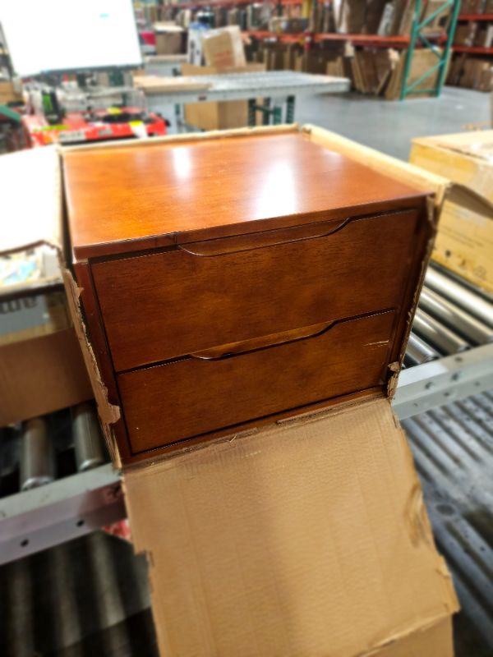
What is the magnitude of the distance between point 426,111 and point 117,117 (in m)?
4.36

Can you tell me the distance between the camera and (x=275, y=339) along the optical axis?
1.97 ft

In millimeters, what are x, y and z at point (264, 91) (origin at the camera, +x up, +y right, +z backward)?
(1217, 91, -2314)

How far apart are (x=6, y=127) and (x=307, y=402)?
240 cm

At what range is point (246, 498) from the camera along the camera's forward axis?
66 cm

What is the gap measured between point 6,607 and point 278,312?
38.3 inches

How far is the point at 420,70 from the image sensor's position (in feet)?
18.3

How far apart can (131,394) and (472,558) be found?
0.97 m

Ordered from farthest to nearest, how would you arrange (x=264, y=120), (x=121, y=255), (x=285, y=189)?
(x=264, y=120)
(x=285, y=189)
(x=121, y=255)

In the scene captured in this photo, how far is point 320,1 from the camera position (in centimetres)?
618

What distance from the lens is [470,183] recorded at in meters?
1.06

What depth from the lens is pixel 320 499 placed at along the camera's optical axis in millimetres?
688

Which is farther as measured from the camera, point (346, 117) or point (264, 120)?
point (346, 117)

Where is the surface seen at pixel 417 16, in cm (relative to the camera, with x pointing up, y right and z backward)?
(341, 187, -493)

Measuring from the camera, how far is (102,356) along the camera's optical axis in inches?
20.3

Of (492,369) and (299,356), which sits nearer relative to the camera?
(299,356)

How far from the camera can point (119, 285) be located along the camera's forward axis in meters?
0.48

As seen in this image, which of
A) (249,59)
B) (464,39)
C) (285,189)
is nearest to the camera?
(285,189)

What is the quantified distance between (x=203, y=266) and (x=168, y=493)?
339 mm

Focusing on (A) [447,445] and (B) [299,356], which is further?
(A) [447,445]

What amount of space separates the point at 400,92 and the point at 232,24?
385 cm

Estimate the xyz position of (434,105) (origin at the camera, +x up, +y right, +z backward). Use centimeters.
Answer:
(259, 218, -523)

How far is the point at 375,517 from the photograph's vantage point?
0.70 metres
